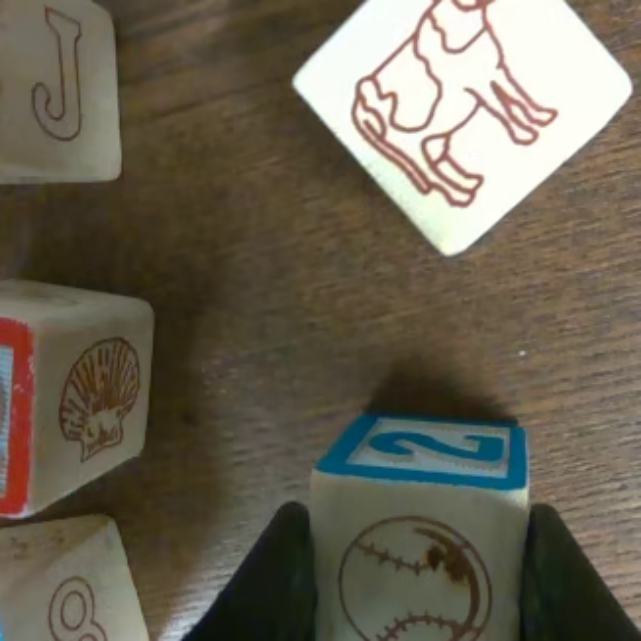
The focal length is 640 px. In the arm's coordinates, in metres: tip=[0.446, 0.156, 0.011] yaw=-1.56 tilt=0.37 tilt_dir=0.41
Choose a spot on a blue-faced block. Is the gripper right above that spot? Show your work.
Blue-faced block: pixel (418, 498)
Going straight down, the gripper lands at: (414, 540)
Gap right in the picture ≈ 0.002 m
Gap up in the picture ≈ 0.013 m
Picture right, in the arm's axes = (cos(yaw), sin(yaw)) = (cos(-1.56), sin(-1.56)) = (0.011, -1.000)
Picture up, in the arm's axes = (-sin(yaw), cos(yaw)) = (1.000, 0.011)
Move = gap right × picture right + gap up × picture up = 0.002 × (0.011, -1.000) + 0.013 × (1.000, 0.011) = (0.013, -0.002) m
Target = tip + move = (0.446, 0.156) + (0.013, -0.002) = (0.459, 0.154) m
Length of the move = √(0.013² + (-0.002)²) = 0.013 m
Lined up (within 0.02 m)? 0.013 < 0.02, so yes
